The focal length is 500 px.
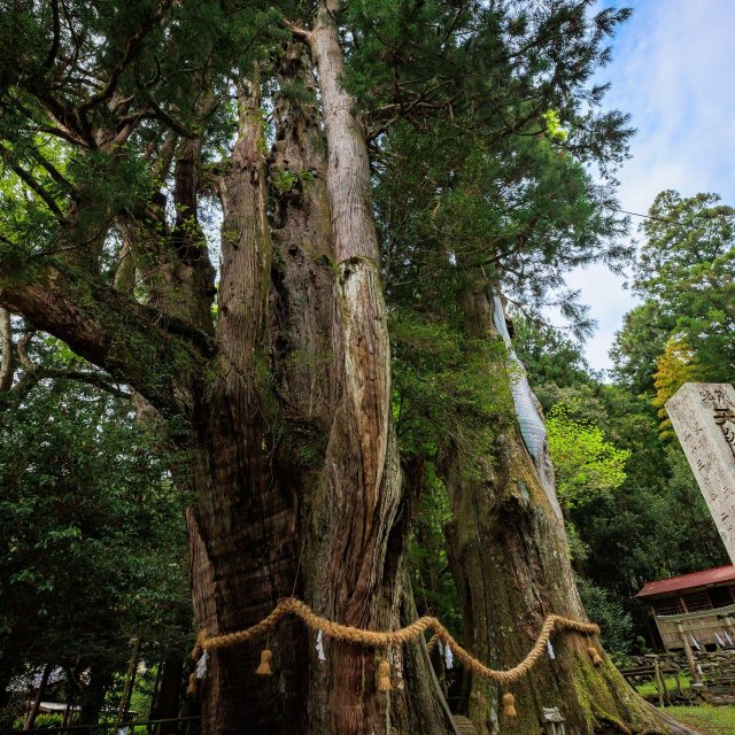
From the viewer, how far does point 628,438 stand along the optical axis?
19750 millimetres

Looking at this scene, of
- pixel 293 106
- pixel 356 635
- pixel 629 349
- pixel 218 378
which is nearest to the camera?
pixel 356 635

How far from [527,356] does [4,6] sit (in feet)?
58.9

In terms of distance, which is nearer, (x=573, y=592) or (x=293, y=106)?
(x=573, y=592)

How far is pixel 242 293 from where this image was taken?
13.0 feet

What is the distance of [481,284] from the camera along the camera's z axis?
622cm

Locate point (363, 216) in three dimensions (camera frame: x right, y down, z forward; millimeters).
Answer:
(-31, -1177, 3896)

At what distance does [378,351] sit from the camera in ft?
8.79

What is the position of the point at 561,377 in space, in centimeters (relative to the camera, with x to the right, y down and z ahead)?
(761, 38, 1966)

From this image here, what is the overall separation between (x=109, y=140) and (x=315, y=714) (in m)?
4.25

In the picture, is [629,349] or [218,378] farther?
[629,349]

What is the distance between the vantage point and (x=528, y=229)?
5.56 metres

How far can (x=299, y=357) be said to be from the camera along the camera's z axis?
4359 mm

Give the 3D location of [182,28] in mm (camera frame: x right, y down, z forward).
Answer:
(-1216, -2225, 3277)

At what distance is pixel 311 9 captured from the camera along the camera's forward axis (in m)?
7.09

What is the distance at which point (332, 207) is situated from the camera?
13.2ft

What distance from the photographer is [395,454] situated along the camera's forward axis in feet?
8.55

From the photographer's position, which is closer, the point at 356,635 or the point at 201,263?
the point at 356,635

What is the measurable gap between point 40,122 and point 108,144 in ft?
1.84

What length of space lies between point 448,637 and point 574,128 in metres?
5.49

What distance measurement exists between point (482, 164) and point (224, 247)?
9.07 ft

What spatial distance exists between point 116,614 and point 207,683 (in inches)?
43.9

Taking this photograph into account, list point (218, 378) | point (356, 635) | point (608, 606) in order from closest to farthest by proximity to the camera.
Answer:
point (356, 635) → point (218, 378) → point (608, 606)
